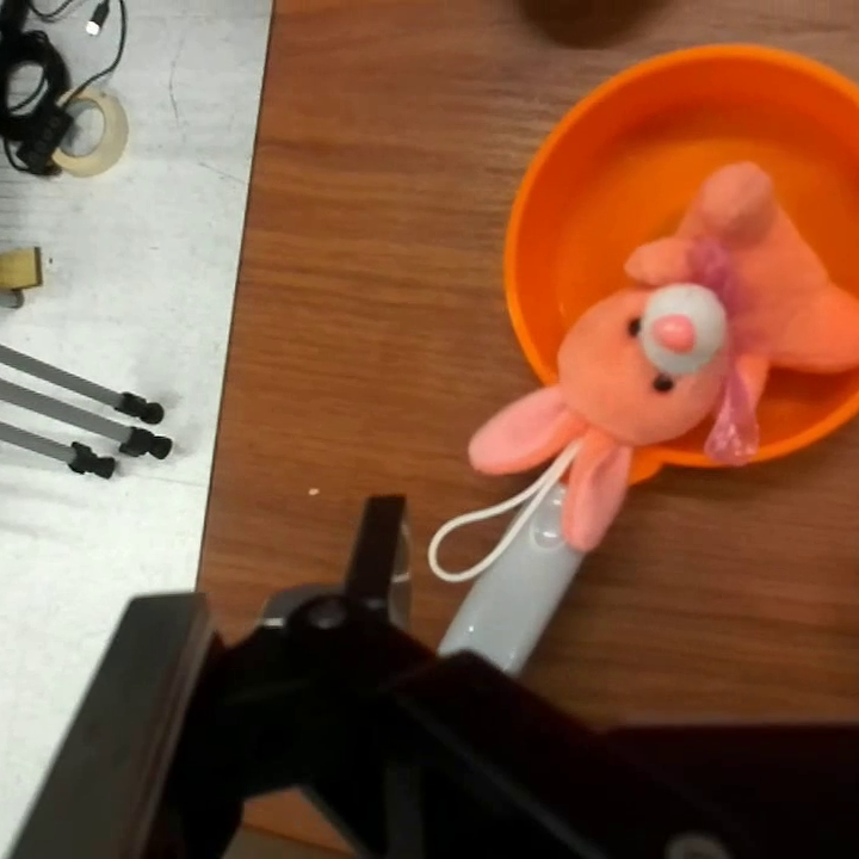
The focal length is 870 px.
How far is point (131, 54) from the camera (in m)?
1.154
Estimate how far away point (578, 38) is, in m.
0.229
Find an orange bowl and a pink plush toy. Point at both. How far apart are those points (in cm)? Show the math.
Orange bowl: pixel (717, 105), depth ≈ 20.6 cm
Pink plush toy: pixel (734, 308), depth ≈ 18.0 cm
Difference across the image ≈ 5.1 cm
Depth difference = 20.6 - 18.0 = 2.6 cm
Straight-line distance = √(difference across the image² + depth difference²) = √(5.1² + 2.6²) = 5.7 cm
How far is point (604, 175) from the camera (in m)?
0.217
